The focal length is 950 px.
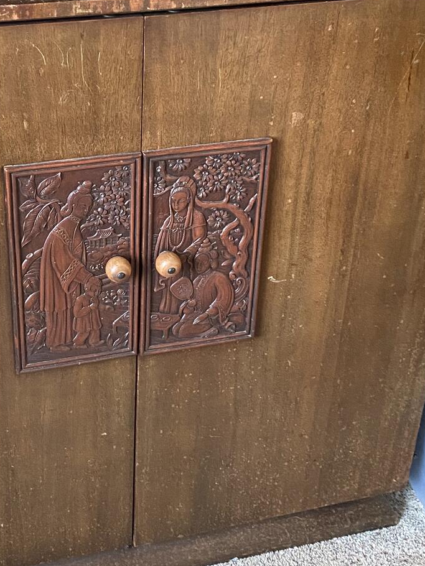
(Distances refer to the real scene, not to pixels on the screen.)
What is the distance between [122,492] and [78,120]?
570 millimetres

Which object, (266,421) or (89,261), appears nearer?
(89,261)

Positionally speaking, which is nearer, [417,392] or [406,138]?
[406,138]

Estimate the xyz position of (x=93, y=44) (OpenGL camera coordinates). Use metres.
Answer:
(-0.13, 0.26, -1.01)

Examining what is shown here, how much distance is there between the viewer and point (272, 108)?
113 centimetres

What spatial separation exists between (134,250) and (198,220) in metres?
0.09

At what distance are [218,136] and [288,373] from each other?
0.39 m

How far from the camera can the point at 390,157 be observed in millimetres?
1224

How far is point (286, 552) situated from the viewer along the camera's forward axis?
152 centimetres

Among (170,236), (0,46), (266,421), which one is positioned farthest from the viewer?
(266,421)

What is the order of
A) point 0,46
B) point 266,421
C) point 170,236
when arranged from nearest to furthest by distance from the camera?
point 0,46 → point 170,236 → point 266,421

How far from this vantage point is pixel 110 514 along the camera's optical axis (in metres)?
1.37

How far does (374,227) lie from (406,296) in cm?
14

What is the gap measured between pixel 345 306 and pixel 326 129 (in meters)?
0.27

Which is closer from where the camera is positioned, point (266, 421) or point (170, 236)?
point (170, 236)

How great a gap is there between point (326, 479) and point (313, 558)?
0.13 metres

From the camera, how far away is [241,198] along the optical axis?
3.82 ft

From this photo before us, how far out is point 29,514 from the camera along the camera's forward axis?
131cm

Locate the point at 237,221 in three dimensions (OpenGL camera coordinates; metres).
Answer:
(0.03, 0.08, -1.18)

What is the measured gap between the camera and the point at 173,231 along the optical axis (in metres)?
1.16

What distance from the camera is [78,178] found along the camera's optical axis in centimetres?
108

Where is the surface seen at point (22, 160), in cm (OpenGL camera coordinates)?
(-21, 14, -105)

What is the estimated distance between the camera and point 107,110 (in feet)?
3.45
